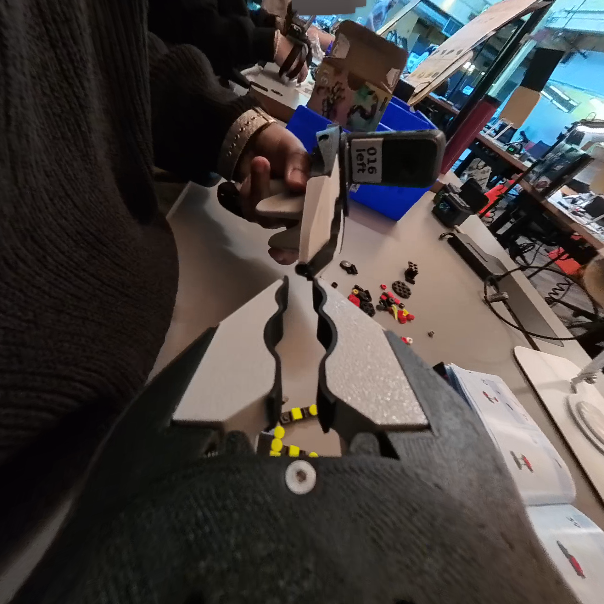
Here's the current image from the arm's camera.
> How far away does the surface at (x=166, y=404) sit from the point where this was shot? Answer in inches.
2.7 inches
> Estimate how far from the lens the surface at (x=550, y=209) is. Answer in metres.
1.602 metres
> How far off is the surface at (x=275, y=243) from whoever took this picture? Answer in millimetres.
208 millimetres
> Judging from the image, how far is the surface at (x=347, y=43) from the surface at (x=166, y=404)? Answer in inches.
25.3 inches
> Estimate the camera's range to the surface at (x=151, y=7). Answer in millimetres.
643 millimetres
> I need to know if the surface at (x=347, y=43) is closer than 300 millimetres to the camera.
no
